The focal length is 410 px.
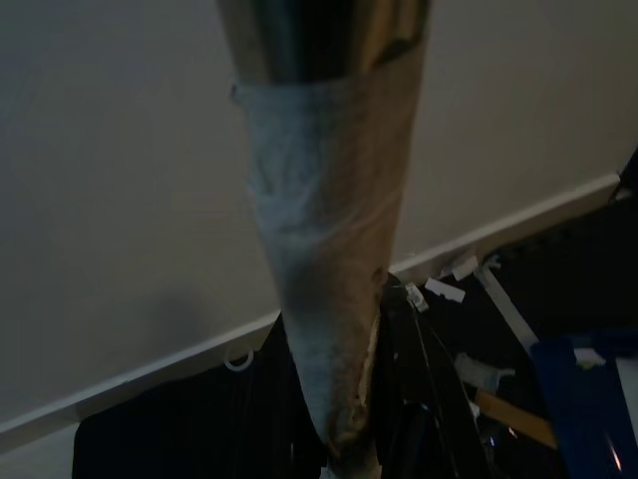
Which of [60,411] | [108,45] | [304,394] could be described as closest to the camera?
[304,394]

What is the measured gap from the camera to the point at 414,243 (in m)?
0.702

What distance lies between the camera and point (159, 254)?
1.618 ft

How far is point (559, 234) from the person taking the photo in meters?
0.807

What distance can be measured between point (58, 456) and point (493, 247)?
87.8 centimetres

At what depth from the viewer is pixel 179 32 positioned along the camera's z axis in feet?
1.048

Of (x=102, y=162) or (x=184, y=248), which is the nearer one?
(x=102, y=162)

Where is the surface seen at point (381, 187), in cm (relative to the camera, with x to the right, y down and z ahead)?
(0.8, -0.7, 5.7)

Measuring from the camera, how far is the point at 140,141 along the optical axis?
0.378 meters

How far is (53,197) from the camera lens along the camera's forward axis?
39.1 cm

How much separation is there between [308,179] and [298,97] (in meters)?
0.011

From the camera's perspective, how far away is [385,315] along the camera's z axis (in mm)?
76

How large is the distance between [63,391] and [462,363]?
2.167 feet

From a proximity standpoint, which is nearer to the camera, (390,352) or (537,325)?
(390,352)

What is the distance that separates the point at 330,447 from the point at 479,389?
694 mm

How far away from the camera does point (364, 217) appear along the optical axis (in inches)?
2.27

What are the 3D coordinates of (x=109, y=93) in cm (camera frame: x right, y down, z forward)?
(-17.6, -12.1, 33.7)

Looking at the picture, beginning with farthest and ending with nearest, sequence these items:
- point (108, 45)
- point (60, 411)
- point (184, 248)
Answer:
point (60, 411), point (184, 248), point (108, 45)

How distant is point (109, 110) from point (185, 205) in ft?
0.426

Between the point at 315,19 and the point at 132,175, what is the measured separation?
401 millimetres

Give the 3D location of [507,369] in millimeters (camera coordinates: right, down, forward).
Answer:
(316, 222, 687)

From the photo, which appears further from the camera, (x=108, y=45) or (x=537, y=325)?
(x=537, y=325)

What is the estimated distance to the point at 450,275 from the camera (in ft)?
2.582
